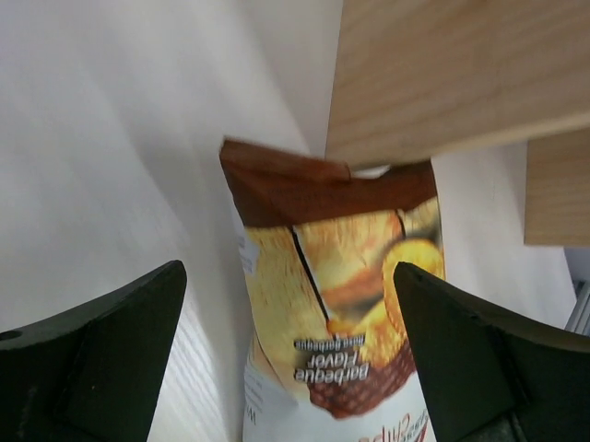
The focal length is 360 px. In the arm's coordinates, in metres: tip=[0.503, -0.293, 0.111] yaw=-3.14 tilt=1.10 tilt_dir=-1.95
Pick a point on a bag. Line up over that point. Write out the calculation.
Bag: pixel (326, 234)
Spot straight below the gripper: (203, 266)
Gap right in the image ≈ 0.023 m
Gap up in the image ≈ 0.017 m
Image right, in the arm's axes = (cos(yaw), sin(yaw)) = (cos(-3.14), sin(-3.14)) = (-1.000, -0.002)
Image up, in the arm's axes = (-sin(yaw), cos(yaw)) = (0.002, -1.000)
Move = gap right × image right + gap up × image up = 0.023 × (-1.000, -0.002) + 0.017 × (0.002, -1.000) = (-0.023, -0.017) m
Goal = tip + move = (0.503, -0.293) + (-0.023, -0.017) = (0.480, -0.310) m
Distance to move = √((-0.023)² + (-0.017)²) = 0.029 m
Lined up before the move (within 0.02 m)? 0.029 ≥ 0.02, so no
